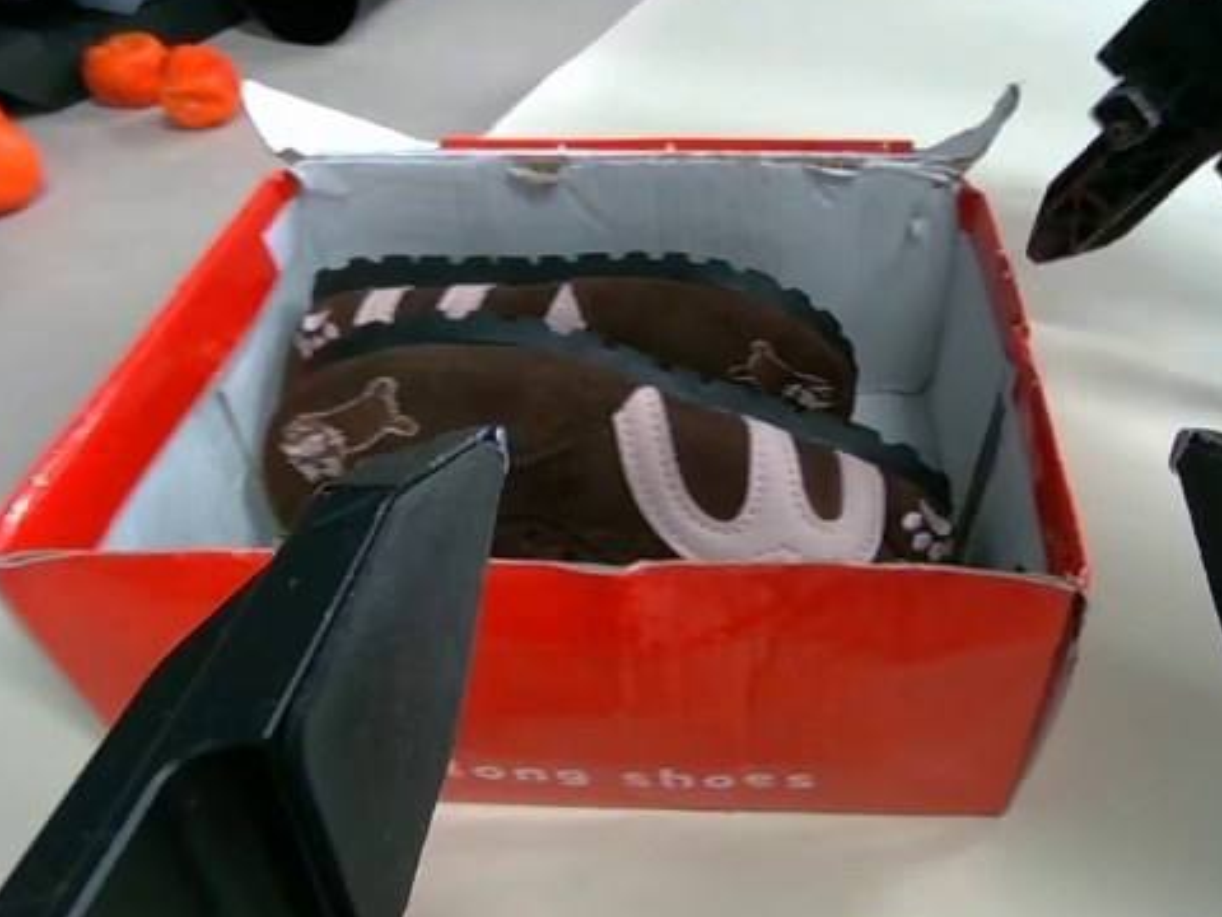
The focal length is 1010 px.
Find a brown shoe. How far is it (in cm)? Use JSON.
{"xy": [701, 317], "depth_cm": 25.8}
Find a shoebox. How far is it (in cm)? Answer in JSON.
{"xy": [787, 686], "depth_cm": 19.2}
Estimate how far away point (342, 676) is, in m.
0.064
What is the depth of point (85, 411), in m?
0.205
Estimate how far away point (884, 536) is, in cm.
21.7
